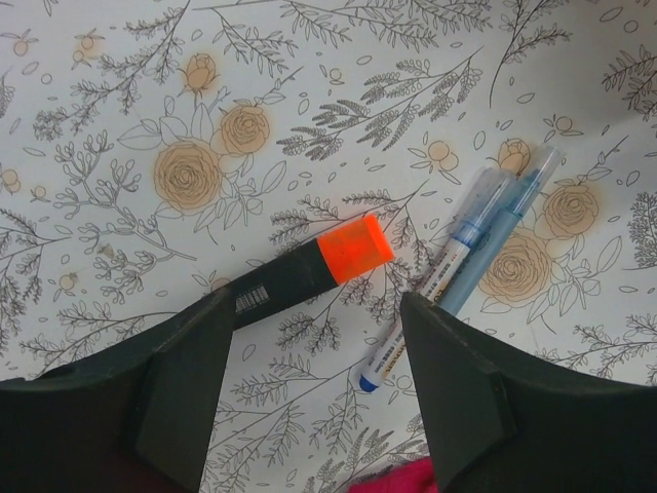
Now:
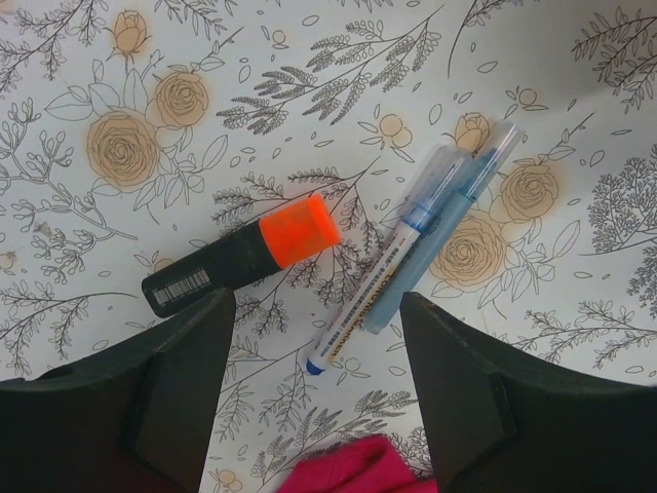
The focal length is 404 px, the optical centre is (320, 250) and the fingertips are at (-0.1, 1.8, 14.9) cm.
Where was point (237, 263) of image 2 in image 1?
[295, 279]
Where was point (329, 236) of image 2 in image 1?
[384, 252]
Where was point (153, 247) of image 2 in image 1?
[211, 266]
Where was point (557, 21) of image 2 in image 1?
[587, 57]
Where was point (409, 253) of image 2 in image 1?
[459, 268]
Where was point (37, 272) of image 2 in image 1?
[96, 293]
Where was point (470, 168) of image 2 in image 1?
[515, 188]
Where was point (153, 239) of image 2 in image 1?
[211, 259]
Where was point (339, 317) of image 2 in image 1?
[393, 333]
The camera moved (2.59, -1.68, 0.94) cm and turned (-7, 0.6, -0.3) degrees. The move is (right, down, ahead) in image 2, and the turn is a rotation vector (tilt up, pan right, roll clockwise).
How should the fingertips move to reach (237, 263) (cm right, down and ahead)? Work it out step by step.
Same point in image 1: (295, 279)
Lens distortion: small
Without the rotation = (295, 279) rotated by (7, -0.6, 0.3) degrees = (291, 229)
Parallax in x = 291 − 237 = 54 px
Pixels from centre = 291 − 320 = -29 px
Depth = (focal length × move right − pixels from centre × move ahead) / parallax = (404 × 2.59 − (-29) × 0.94) / 54 = (1046.36 − (-27.26)) / 54 = 1073.62 / 54 = 19.9 cm
Right of the camera = (x − centre x) × depth / focal length = (237 − 320) × 19.9 / 404 = -4.1 cm
Down from the camera = (y − centre y) × depth / focal length = (263 − 250) × 19.9 / 404 = 0.6 cm
From the fingertips = (right, down, depth) − fingertips = (-4.1, 0.6, 19.9) − (-0.1, 1.8, 14.9) = (-4.0, -1.2, 5.0) cm
Between the fingers? no
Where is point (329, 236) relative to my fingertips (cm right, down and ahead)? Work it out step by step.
Same point in image 1: (384, 252)
Lens distortion: small
Without the rotation = (384, 252) rotated by (7, -0.6, 0.3) degrees = (380, 203)
Parallax in x = 380 − 329 = 51 px
Pixels from centre = 380 − 320 = 60 px
Depth = (focal length × move right − pixels from centre × move ahead) / parallax = (404 × 2.59 − 60 × 0.94) / 51 = (1046.36 − 56.4) / 51 = 989.96 / 51 = 19.4 cm
Right of the camera = (x − centre x) × depth / focal length = (329 − 320) × 19.4 / 404 = 0.4 cm
Down from the camera = (y − centre y) × depth / focal length = (236 − 250) × 19.4 / 404 = -0.7 cm
From the fingertips = (right, down, depth) − fingertips = (0.4, -0.7, 19.4) − (-0.1, 1.8, 14.9) = (0.5, -2.5, 4.5) cm
Between the fingers? no
